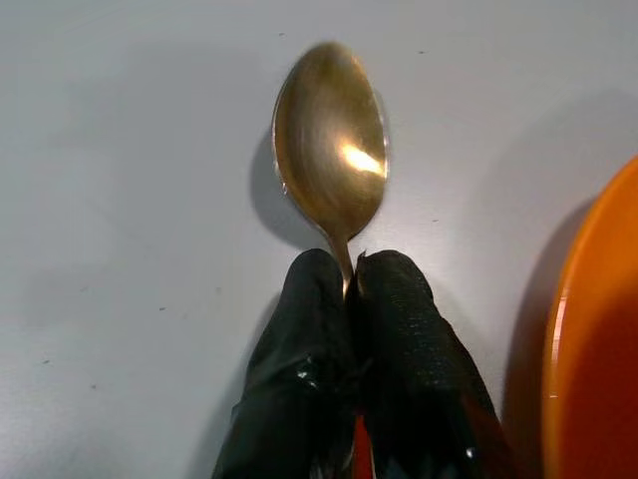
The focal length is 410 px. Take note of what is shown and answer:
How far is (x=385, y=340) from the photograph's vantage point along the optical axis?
6.5 cm

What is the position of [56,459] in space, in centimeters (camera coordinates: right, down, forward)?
(-5.9, 5.0, 9.2)

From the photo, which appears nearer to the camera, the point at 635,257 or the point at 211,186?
the point at 635,257

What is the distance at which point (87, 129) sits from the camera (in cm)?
12.3

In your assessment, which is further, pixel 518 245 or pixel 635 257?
pixel 518 245

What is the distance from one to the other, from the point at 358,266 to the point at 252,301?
1.13 inches

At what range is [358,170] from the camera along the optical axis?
0.355ft

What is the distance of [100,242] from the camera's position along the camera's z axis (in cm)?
11.1

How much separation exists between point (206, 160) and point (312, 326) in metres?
0.07

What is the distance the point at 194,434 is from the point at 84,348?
35 mm

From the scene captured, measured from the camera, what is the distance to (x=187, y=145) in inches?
4.85

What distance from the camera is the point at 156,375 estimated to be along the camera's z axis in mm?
99

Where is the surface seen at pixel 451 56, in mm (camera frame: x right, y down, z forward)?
(46, -62, 140)

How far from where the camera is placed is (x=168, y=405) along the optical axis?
96 mm

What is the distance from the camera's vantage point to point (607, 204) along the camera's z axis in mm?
89

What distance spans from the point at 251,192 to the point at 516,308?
3.02 inches

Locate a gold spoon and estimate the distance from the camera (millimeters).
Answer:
(331, 134), 108 millimeters
